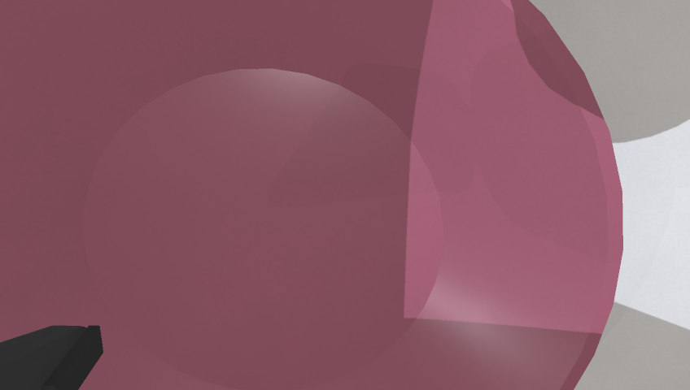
The plate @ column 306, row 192 lies to the gripper's left.
In the wrist camera image, pointing straight at the plate requires the gripper to move up.
The scene depth at point column 459, row 152 is 12.2 cm.
Measured sideways from the fingers, the position of point column 459, row 152 is 1.5 cm to the right.
